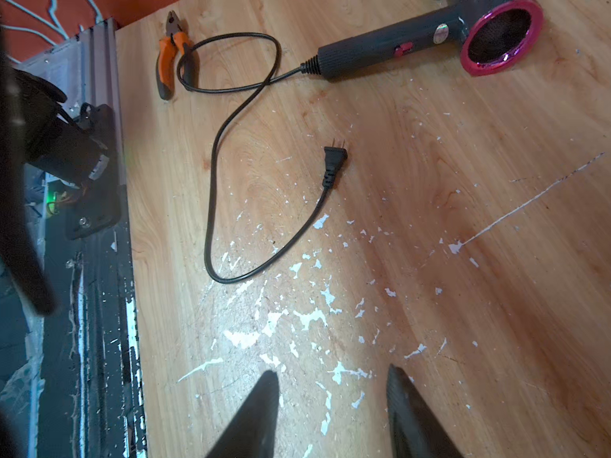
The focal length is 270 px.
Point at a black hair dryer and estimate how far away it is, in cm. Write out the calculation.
Pixel: (496, 28)
Edge pixels: (339, 40), (538, 36)
Span in the image = √((538 - 339)² + (40 - 36)²) = 199 px
True span ≈ 21.7 cm
Depth = focal length × true span / span in the image = 270 × 21.7 / 199 = 29.4 cm
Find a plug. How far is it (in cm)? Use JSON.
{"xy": [335, 152], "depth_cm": 30.5}
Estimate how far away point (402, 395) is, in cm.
7.9
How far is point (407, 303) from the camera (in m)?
0.255
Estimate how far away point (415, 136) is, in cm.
30.9
